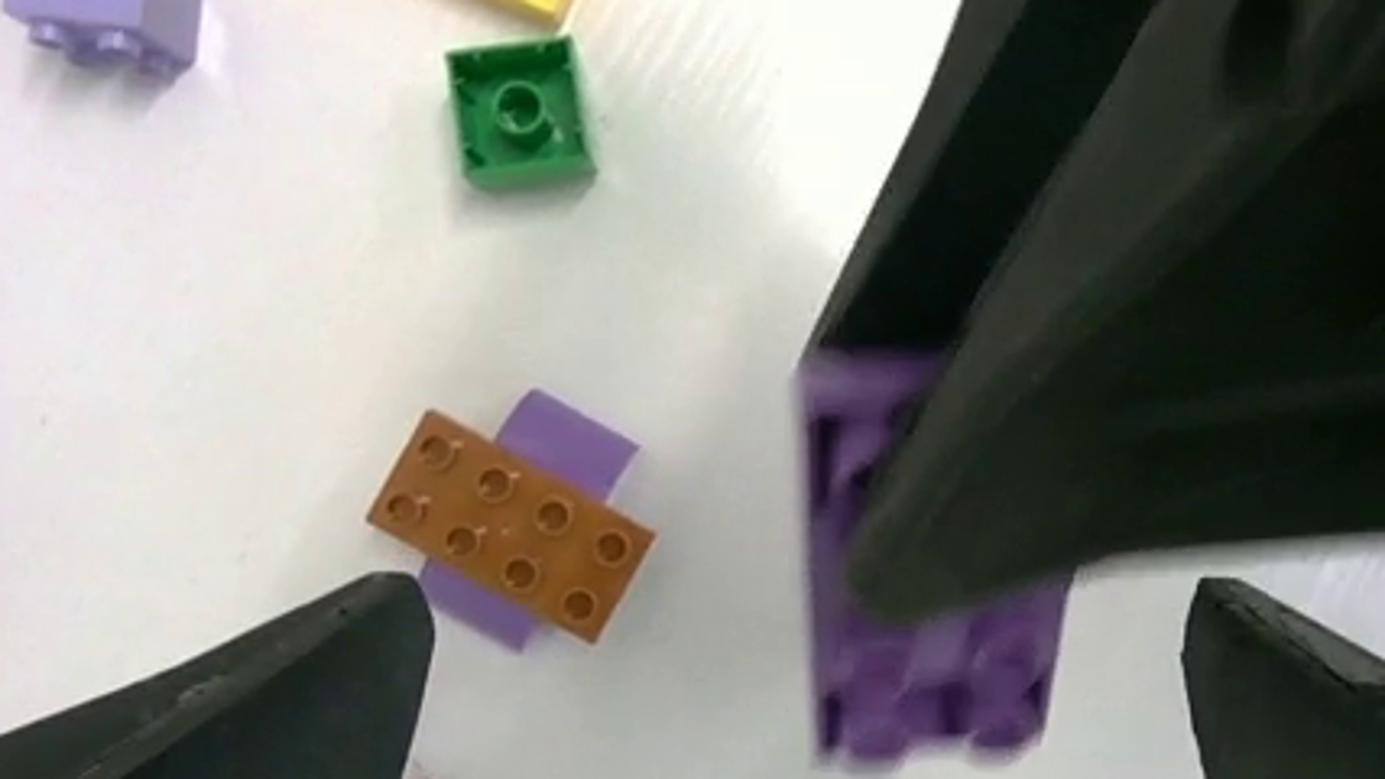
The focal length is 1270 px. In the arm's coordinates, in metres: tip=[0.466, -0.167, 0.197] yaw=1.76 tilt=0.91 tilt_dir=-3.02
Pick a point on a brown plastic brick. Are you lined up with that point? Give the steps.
Brown plastic brick: at (462, 498)
Spot straight below the gripper: (771, 545)
Gap right in the image ~ -0.075 m
Gap up in the image ~ 0.012 m
Image right, in the arm's axes = (cos(yaw), sin(yaw)) = (cos(1.76), sin(1.76)) = (-0.188, 0.982)
Image up, in the arm's axes = (-sin(yaw), cos(yaw)) = (-0.982, -0.188)
Move = gap right * image right + gap up * image up = -0.075 * (-0.188, 0.982) + 0.012 * (-0.982, -0.188) = (0.002, -0.076) m
Goal = tip + move = (0.466, -0.167) + (0.002, -0.076) = (0.468, -0.243) m
Length of the move = sqrt(0.002**2 + (-0.076)**2) = 0.076 m
Lined up (within 0.02 m)? 0.076 >= 0.02, so no
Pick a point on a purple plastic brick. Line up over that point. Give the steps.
Purple plastic brick: at (102, 1)
Spot straight below the gripper: (771, 545)
Gap right in the image ~ -0.158 m
Gap up in the image ~ 0.129 m
Image right, in the arm's axes = (cos(yaw), sin(yaw)) = (cos(1.76), sin(1.76)) = (-0.188, 0.982)
Image up, in the arm's axes = (-sin(yaw), cos(yaw)) = (-0.982, -0.188)
Move = gap right * image right + gap up * image up = -0.158 * (-0.188, 0.982) + 0.129 * (-0.982, -0.188) = (-0.097, -0.179) m
Goal = tip + move = (0.466, -0.167) + (-0.097, -0.179) = (0.369, -0.346) m
Length of the move = sqrt((-0.097)**2 + (-0.179)**2) = 0.204 m
Lined up before the move (within 0.02 m)? 0.204 >= 0.02, so no
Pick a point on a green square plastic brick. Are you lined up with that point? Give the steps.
Green square plastic brick: at (520, 108)
Spot straight below the gripper: (771, 545)
Gap right in the image ~ -0.064 m
Gap up in the image ~ 0.112 m
Image right, in the arm's axes = (cos(yaw), sin(yaw)) = (cos(1.76), sin(1.76)) = (-0.188, 0.982)
Image up, in the arm's axes = (-sin(yaw), cos(yaw)) = (-0.982, -0.188)
Move = gap right * image right + gap up * image up = -0.064 * (-0.188, 0.982) + 0.112 * (-0.982, -0.188) = (-0.098, -0.084) m
Goal = tip + move = (0.466, -0.167) + (-0.098, -0.084) = (0.368, -0.251) m
Length of the move = sqrt((-0.098)**2 + (-0.084)**2) = 0.129 m
Lined up (within 0.02 m)? 0.129 >= 0.02, so no
